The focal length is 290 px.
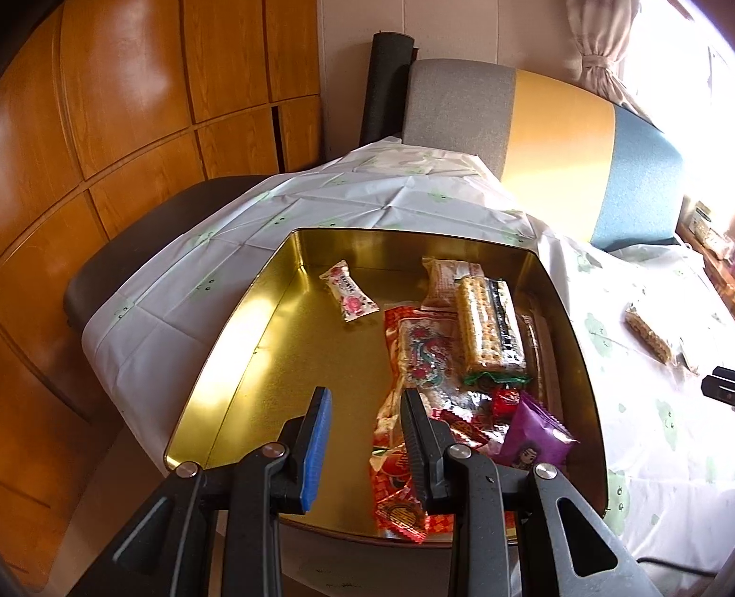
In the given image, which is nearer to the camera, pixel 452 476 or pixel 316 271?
pixel 452 476

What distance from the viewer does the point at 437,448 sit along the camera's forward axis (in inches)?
3.13

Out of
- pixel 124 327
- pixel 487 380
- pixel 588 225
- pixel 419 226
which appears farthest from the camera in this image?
pixel 588 225

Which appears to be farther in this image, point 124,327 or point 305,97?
point 305,97

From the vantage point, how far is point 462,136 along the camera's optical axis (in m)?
0.85

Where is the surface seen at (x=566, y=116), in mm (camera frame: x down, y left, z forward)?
(-622, -656, 649)

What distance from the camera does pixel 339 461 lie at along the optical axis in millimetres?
182

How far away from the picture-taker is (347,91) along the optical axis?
3.735ft

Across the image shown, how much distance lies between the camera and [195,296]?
1.047ft

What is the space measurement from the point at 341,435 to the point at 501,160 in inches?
38.58

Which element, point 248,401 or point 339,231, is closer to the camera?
point 248,401

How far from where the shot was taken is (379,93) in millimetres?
939

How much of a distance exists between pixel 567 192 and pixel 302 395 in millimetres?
1022

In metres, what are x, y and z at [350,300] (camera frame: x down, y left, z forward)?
(0.002, 0.016, 0.284)

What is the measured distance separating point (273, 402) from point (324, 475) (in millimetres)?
74

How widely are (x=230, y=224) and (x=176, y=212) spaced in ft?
0.76

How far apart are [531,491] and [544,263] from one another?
353 millimetres

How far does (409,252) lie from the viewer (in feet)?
1.05

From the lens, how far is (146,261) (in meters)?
0.40

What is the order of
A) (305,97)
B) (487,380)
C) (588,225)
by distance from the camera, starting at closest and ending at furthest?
1. (487,380)
2. (588,225)
3. (305,97)

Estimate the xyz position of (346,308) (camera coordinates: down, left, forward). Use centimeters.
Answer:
(0.9, 2.0, 28.0)

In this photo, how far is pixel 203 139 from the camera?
0.71 metres

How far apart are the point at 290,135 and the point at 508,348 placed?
1.25m
